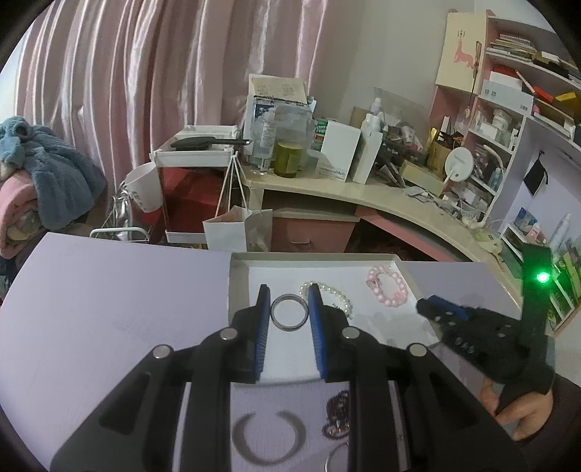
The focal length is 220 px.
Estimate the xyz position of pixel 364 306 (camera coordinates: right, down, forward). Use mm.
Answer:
(113, 104, 313)

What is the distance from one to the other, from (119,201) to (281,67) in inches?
31.55

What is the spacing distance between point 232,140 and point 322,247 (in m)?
0.483

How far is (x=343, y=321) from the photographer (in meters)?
0.088

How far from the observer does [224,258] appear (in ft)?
1.123

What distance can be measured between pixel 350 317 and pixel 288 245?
0.493 meters

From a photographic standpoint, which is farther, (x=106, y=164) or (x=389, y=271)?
(x=106, y=164)

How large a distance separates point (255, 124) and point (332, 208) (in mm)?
371

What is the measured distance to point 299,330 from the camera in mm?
266

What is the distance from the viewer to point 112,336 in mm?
192

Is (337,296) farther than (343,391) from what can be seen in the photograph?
Yes

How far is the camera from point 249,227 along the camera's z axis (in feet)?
1.938

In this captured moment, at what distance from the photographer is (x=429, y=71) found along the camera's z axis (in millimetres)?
753

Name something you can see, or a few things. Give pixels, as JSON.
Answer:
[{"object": "metal ring", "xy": [289, 312]}]

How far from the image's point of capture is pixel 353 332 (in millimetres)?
76

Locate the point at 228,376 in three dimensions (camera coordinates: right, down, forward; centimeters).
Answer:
(-2.0, 4.6, 6.2)

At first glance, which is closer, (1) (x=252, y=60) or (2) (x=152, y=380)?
(2) (x=152, y=380)

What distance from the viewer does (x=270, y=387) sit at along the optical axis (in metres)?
0.201
